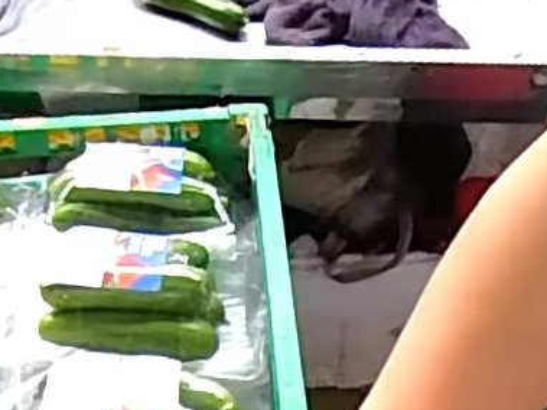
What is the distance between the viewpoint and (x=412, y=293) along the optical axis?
1.12m

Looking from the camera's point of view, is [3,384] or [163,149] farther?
[163,149]

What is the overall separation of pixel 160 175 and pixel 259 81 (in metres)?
0.15

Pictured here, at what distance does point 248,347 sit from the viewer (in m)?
0.63

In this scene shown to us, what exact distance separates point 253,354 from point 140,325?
3.30 inches

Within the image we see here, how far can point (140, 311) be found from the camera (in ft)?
1.98

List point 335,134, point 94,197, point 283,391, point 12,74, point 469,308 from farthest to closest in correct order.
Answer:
point 335,134, point 12,74, point 94,197, point 283,391, point 469,308

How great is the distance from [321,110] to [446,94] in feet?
0.37

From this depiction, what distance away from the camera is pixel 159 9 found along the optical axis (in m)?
0.89

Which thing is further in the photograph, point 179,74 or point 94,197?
point 179,74

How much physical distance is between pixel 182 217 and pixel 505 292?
35.6 cm

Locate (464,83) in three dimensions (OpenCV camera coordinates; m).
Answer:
(0.163, -0.105, 0.777)

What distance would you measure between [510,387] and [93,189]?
40.1cm

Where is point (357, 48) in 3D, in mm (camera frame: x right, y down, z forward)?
(72, -135, 776)

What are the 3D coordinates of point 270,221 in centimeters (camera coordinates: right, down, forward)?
(-0.2, 1.2, 66.4)

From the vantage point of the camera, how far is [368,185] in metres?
1.12

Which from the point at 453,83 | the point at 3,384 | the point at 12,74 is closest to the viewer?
the point at 3,384

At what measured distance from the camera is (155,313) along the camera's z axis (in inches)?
23.64

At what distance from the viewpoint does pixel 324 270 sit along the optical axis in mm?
1057

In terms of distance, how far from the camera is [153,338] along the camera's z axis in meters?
0.59

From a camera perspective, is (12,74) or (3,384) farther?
(12,74)

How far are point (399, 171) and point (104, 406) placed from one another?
65.0 cm

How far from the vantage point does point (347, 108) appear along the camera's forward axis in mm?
807
